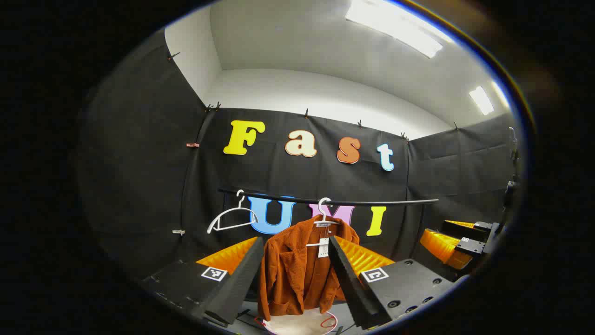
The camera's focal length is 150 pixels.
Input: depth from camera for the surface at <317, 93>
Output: roughly 186.9 centimeters
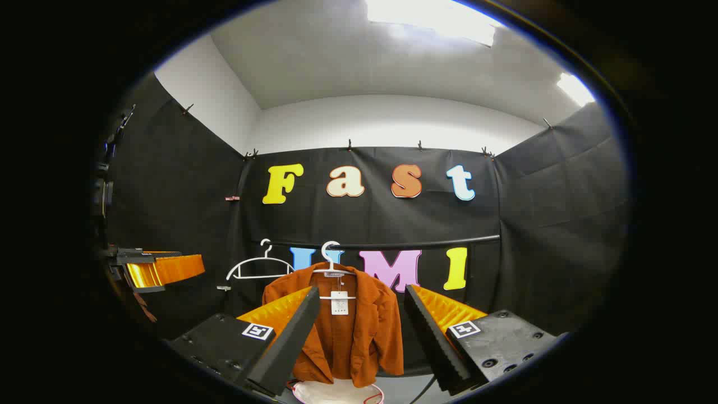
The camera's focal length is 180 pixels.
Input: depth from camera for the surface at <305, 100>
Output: roughly 209.5 centimeters
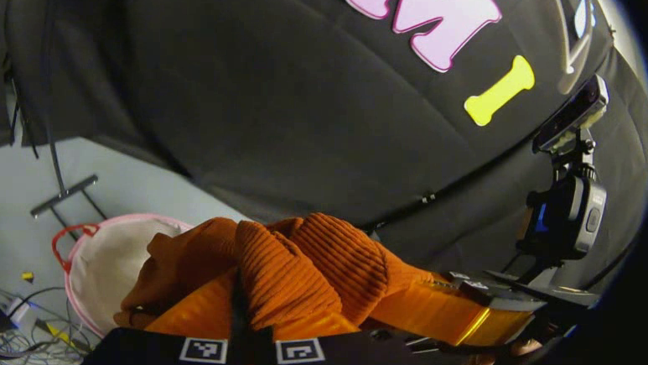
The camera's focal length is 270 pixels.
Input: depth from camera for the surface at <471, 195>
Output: roughly 95.3 centimeters
